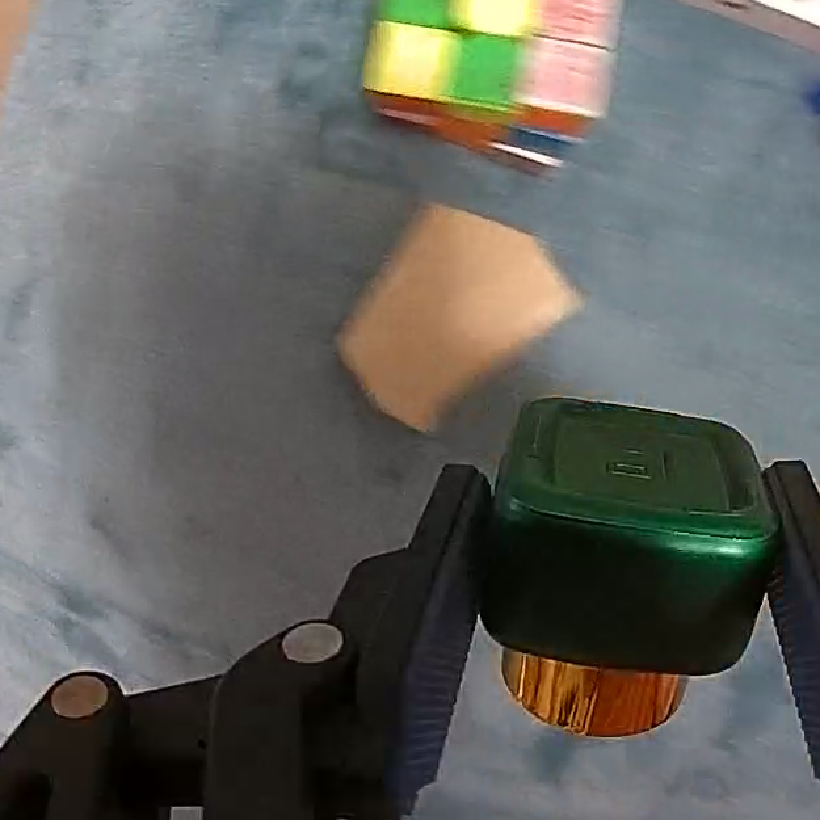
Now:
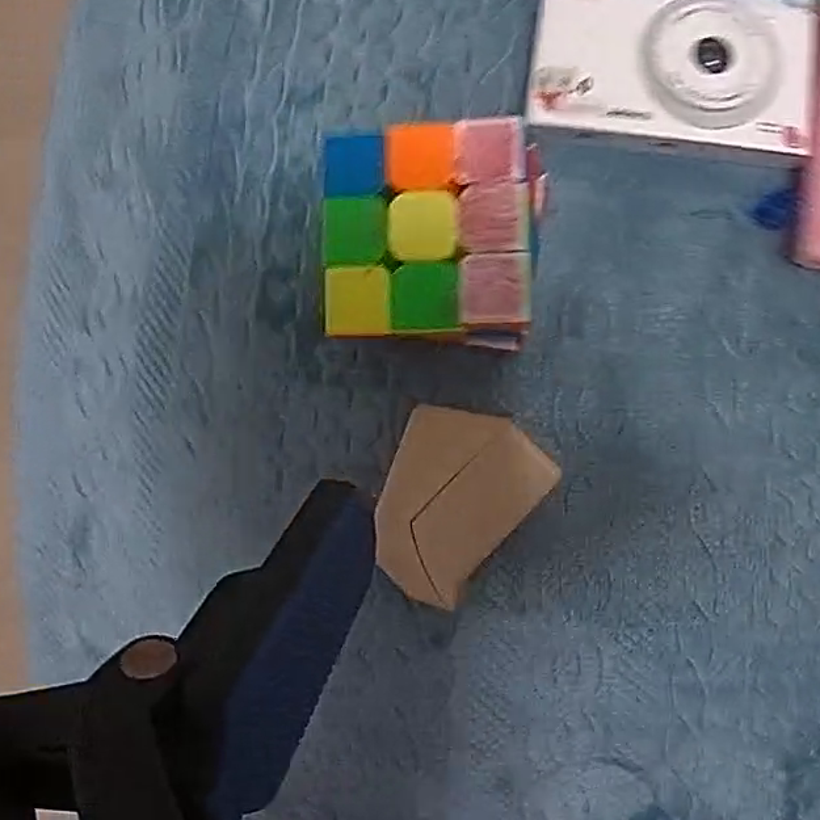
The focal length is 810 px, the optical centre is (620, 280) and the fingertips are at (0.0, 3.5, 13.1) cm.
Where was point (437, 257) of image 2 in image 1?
[507, 35]
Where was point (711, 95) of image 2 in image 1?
out of view
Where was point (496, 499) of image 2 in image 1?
[498, 323]
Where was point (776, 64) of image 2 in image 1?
out of view
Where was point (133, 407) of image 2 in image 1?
[112, 167]
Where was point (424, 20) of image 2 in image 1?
out of view
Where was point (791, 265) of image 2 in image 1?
out of view
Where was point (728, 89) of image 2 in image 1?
out of view
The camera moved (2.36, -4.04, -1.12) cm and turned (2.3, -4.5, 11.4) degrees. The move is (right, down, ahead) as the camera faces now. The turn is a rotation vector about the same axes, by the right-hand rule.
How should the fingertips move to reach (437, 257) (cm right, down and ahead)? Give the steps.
Match in image 1: (507, 35)
Lens distortion: small
With the camera's turn undone = (507, 35) rotated by (-2.3, 4.5, -11.4) degrees = (530, 92)
Disparity in y = 92 - 257 = -165 px
Pixels from centre = 92 - 280 = -188 px
Depth = (focal length × move down - pixels from centre × move ahead) / disparity = (810 × (-4.04) - (-188) × (-1.12)) / (-165) = (-3272.4 - 210.56) / (-165) = -3482.96 / (-165) = 21.1 cm
Right of the camera = (x - centre x) × depth / focal length = (437 - 620) × 21.1 / 810 = -4.8 cm
Down from the camera = (y - centre y) × depth / focal length = (257 - 280) × 21.1 / 810 = -0.6 cm
From the fingertips = (right, down, depth) - fingertips = (-4.8, -0.6, 21.1) - (0.0, 3.5, 13.1) = (-4.8, -4.1, 8.0) cm
Is that point where the fingertips would close? no
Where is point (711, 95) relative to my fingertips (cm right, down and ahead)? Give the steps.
Match in image 1: out of view, so can't triangulate
Estimated depth ≈ 24.2 cm
Right of the camera ≈ 2.8 cm
Down from the camera ≈ -5.7 cm
From the fingertips = (right, down, depth) - fingertips = (2.8, -5.7, 24.2) - (0.0, 3.5, 13.1) = (2.8, -9.2, 11.1) cm
Is that point where the fingertips would close? no
